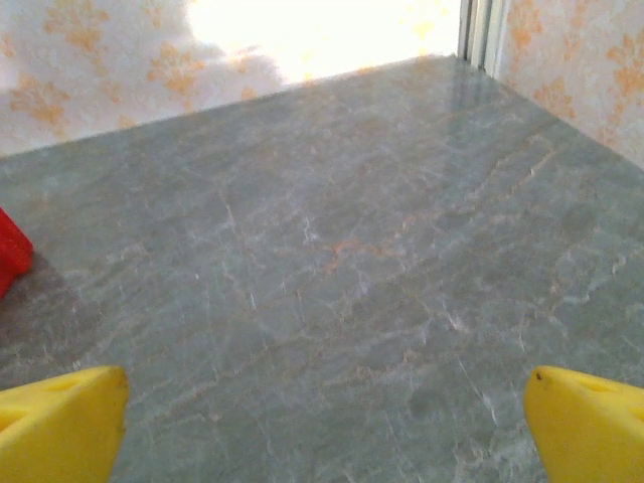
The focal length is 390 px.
Of point (x=430, y=368) and point (x=610, y=42), nearest the camera position is point (x=430, y=368).
As the crow flies, point (x=235, y=132) to point (x=610, y=42) is 32.5cm.
The camera's distance to point (x=559, y=292) is greater than its distance to point (x=46, y=440) by 12.9cm.
Ranking point (x=78, y=120) and point (x=468, y=136) by depth, the farther comes out as point (x=78, y=120).
The camera is separated from point (x=235, y=132) by 37.9cm.
The real-world distance between point (x=468, y=136) and point (x=78, y=120) is approximately 40.9cm.
The vector from point (x=46, y=440) to point (x=430, y=368) has a length of 14.6cm.
